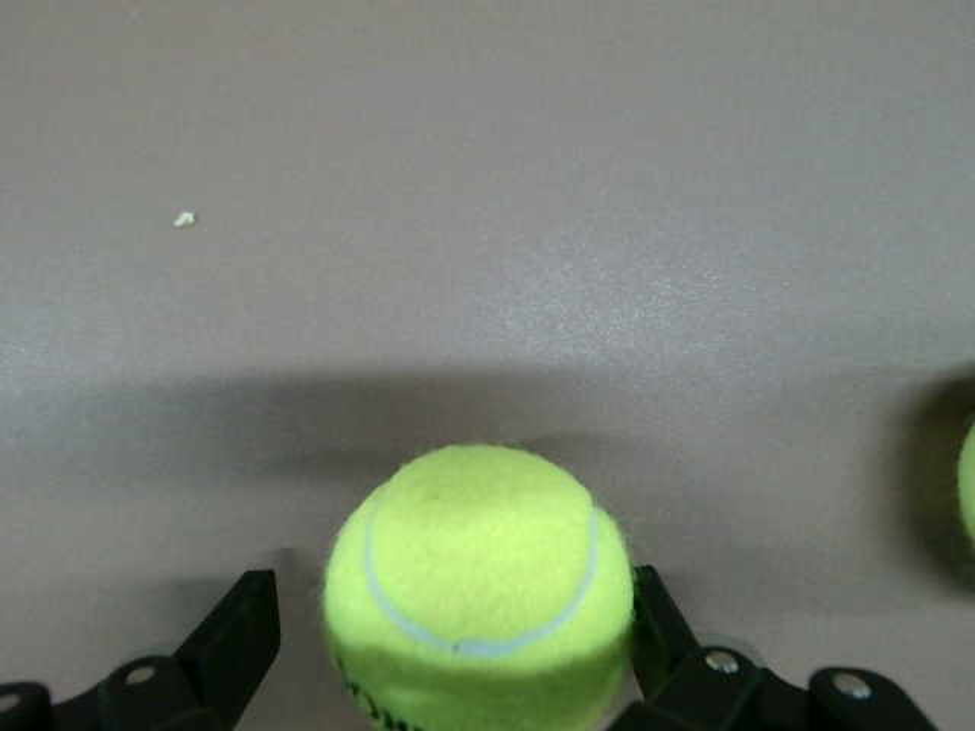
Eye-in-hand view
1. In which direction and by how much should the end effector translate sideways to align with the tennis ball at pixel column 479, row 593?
Maybe 0.3 in to the right.
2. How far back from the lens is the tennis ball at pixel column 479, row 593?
Its depth is about 4.2 in.
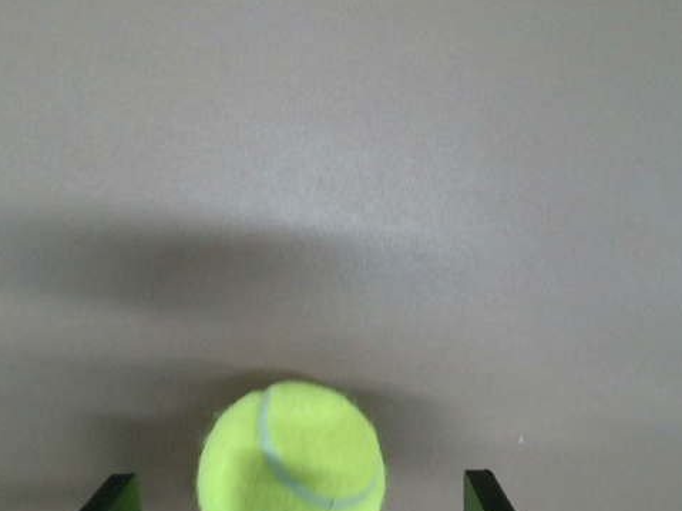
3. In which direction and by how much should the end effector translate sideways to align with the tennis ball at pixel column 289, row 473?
Maybe 0.2 in to the left.
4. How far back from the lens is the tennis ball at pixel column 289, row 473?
Its depth is about 7.0 in.
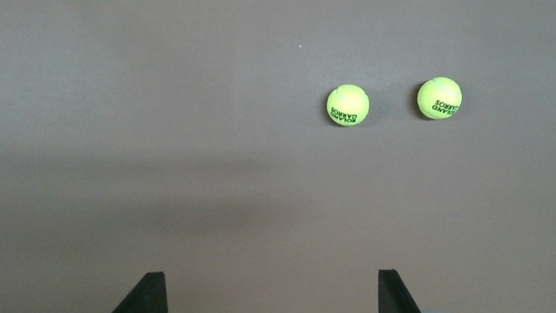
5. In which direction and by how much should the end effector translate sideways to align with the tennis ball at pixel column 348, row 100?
Maybe 3.8 in to the right.
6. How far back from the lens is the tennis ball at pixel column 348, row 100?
Its depth is about 22.3 in.
